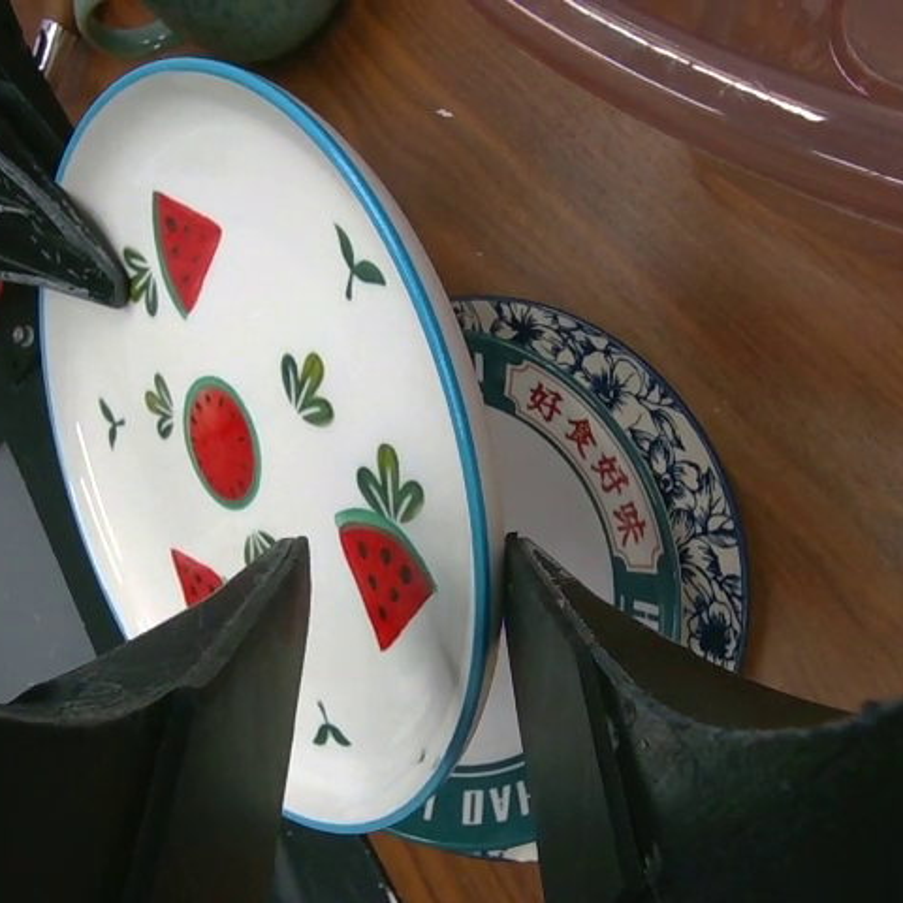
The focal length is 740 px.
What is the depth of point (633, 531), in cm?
25.1
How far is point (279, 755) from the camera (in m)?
0.12
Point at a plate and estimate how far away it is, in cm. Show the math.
Position in the image: (271, 394)
Opposite edges: (159, 62), (388, 824)
Apparent size = √((388 - 159)² + (824 - 62)²) = 796 px
Physical size ≈ 19.0 cm
Depth = focal length · physical size / apparent size = 740 · 19.0 / 796 = 17.7 cm
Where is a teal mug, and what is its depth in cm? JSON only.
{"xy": [234, 29], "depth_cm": 32.8}
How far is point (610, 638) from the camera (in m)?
0.09
